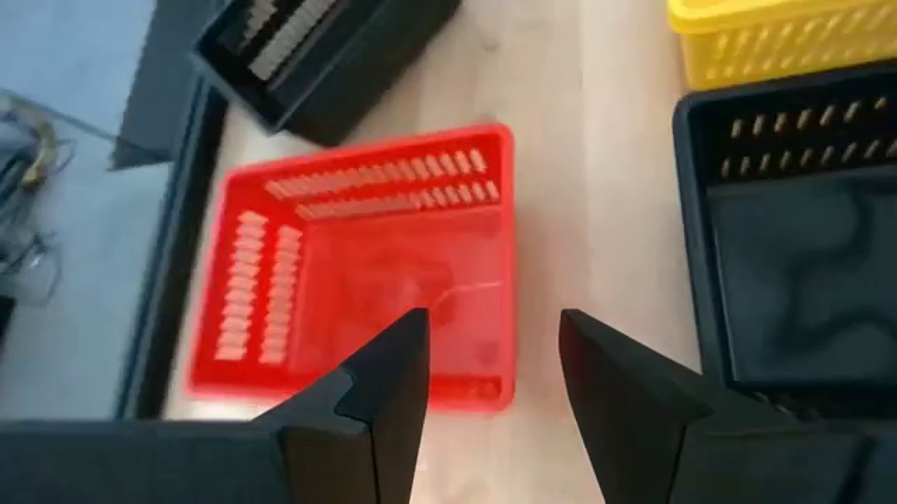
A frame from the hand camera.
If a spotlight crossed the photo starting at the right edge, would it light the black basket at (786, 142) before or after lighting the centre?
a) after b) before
b
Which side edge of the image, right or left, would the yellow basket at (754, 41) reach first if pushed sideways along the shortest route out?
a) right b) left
a
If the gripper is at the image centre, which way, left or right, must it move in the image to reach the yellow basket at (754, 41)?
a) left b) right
b
